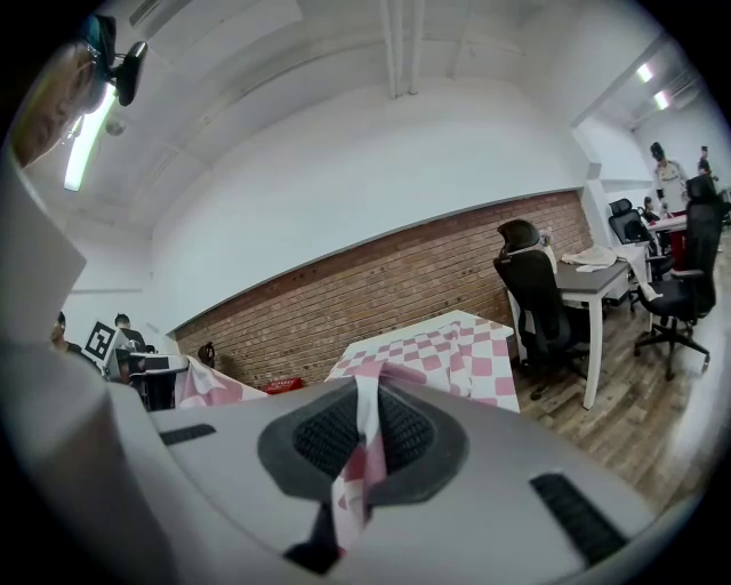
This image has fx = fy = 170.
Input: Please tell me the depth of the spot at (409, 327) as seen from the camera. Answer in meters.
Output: roughly 1.132 m
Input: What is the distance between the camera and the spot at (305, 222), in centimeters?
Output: roughly 126.6 cm
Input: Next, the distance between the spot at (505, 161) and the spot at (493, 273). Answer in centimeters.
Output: roughly 103.3 cm
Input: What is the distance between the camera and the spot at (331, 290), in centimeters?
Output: roughly 140.1 cm
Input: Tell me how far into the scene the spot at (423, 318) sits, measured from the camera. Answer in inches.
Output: roughly 52.1 in
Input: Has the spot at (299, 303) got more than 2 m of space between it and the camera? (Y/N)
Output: N
